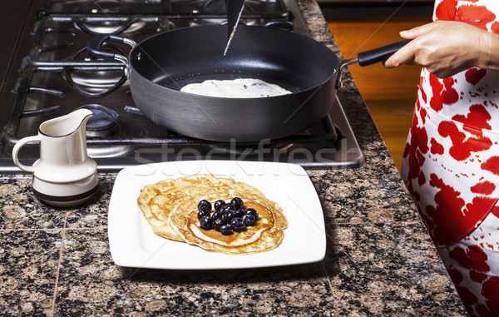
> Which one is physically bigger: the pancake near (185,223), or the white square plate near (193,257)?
white square plate
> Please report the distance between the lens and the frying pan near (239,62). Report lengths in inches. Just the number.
54.2
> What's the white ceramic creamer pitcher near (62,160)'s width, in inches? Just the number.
4.2
